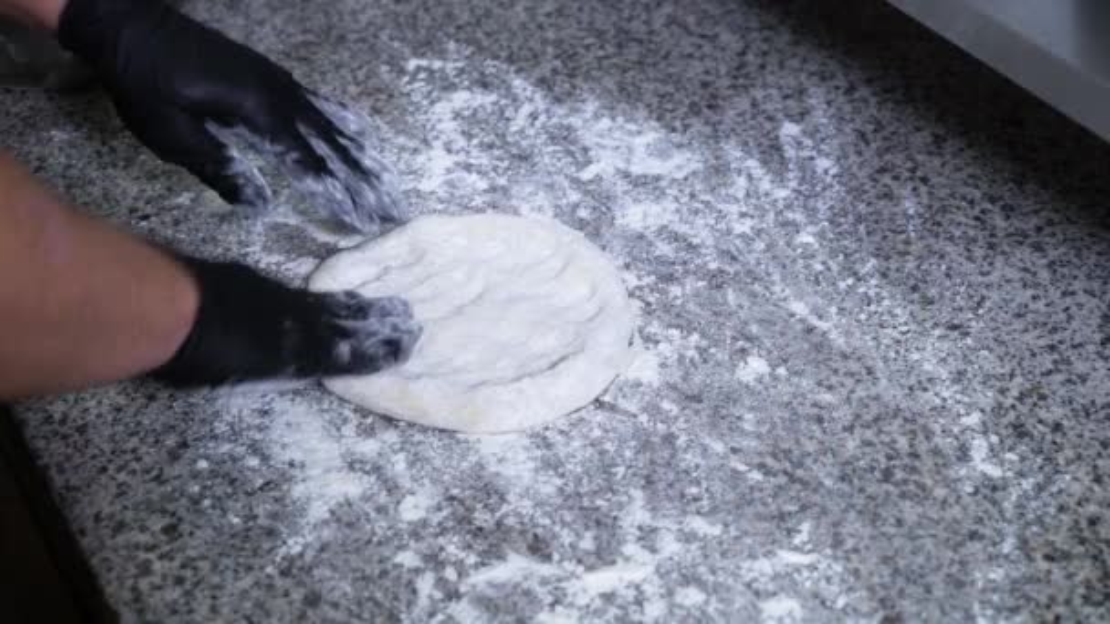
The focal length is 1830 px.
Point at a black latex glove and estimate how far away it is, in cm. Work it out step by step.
Location: (283, 331)
Edges: (190, 331), (418, 332)
Apparent size = √((418 - 190)² + (332 - 331)²) = 228 px
Real size ≈ 15.8 cm
Depth = focal length × real size / apparent size = 1830 × 15.8 / 228 = 126.8 cm
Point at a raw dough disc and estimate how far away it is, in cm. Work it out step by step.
Location: (488, 320)
Edges: (309, 283), (630, 331)
Apparent size = √((630 - 309)² + (331 - 283)²) = 325 px
Real size ≈ 23.8 cm
Depth = focal length × real size / apparent size = 1830 × 23.8 / 325 = 134.0 cm
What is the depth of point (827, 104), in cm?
157.9
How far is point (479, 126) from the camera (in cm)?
153.0
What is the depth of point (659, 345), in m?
1.345
